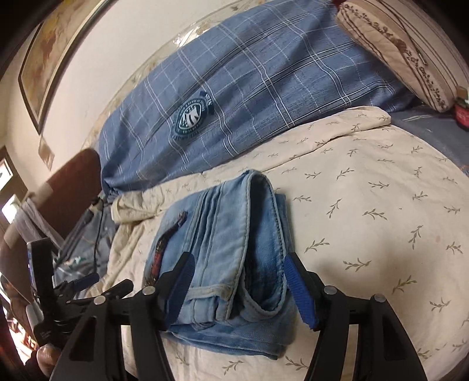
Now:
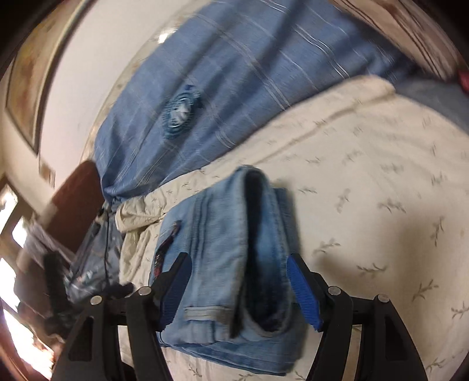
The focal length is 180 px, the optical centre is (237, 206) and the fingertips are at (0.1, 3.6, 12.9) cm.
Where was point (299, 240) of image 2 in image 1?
[293, 238]
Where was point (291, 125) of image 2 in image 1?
[294, 142]
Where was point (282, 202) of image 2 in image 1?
[281, 206]
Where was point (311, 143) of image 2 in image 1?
[310, 160]
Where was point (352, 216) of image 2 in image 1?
[341, 221]
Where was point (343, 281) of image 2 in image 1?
[332, 275]
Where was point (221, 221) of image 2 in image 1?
[227, 215]
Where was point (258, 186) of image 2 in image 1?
[262, 189]
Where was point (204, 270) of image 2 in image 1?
[209, 256]
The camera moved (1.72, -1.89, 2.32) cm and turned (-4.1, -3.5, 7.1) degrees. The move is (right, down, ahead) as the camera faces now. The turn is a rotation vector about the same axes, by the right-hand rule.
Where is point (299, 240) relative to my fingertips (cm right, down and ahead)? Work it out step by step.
Same point in image 1: (293, 238)
Lens distortion: small
Without the rotation = (293, 238) rotated by (4.1, 3.5, -7.1) degrees = (308, 218)
Shift in y = 218 - 240 = -22 px
Pixels from centre = 218 - 206 = 12 px
Depth = (focal length · move down - pixels from centre · move ahead) / shift = (180 · (-1.89) - 12 · 2.32) / (-22) = (-340.2 - 27.84) / (-22) = -368.04 / (-22) = 16.7 cm
Right of the camera ≈ 6.1 cm
Down from the camera ≈ 3.4 cm
Offset = (right, down, depth) - fingertips = (6.1, 3.4, 16.7) - (0.1, 3.6, 12.9) = (6.0, -0.2, 3.8) cm
Between the fingers? no
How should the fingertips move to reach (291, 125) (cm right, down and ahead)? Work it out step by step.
Same point in image 1: (294, 142)
Lens distortion: too large to triangulate
Estimated depth ≈ 29.2 cm
Right of the camera ≈ 9.7 cm
Down from the camera ≈ -14.6 cm
Offset = (right, down, depth) - fingertips = (9.7, -14.6, 29.2) - (0.1, 3.6, 12.9) = (9.6, -18.2, 16.3) cm
Between the fingers? no
